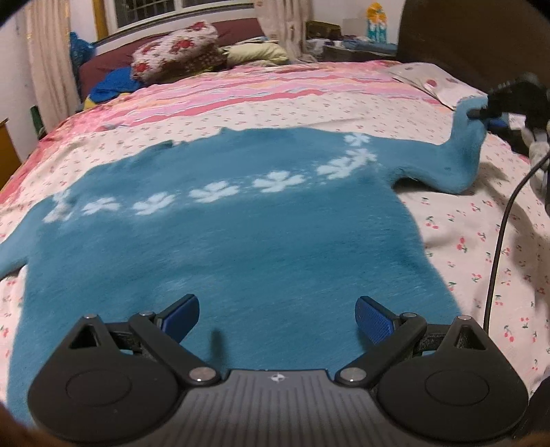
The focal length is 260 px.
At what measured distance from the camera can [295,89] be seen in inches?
24.01

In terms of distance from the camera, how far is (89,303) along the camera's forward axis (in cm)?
16.7

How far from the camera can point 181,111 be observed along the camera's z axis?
541mm

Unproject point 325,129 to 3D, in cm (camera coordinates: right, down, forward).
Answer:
(8.3, -18.5, 40.8)

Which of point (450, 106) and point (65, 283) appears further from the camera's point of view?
point (450, 106)

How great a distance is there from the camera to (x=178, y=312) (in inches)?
4.40

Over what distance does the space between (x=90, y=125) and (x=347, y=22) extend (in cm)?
208.9

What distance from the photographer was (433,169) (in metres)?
0.279

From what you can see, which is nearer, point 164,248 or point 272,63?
point 164,248

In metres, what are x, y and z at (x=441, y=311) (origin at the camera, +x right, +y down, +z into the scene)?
(0.124, 0.056, 0.159)

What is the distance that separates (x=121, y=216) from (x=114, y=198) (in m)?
0.049

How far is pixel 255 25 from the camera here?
1472 millimetres

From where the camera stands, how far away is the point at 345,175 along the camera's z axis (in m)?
0.262

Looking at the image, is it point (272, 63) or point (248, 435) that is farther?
point (272, 63)

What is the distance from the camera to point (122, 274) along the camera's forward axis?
0.609 feet

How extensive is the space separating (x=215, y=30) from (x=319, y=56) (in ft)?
2.727

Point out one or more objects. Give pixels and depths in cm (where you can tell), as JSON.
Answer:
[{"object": "black cable", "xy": [498, 248]}, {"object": "raised sleeve", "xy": [464, 151]}, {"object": "floral cushion", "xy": [175, 52], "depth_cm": 115.3}, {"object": "small blue sweater", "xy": [241, 241], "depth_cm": 21.4}, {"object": "dark headboard", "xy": [464, 34]}, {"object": "cherry-print bed sheet", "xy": [474, 234], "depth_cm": 22.5}]

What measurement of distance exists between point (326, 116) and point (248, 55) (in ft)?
4.011
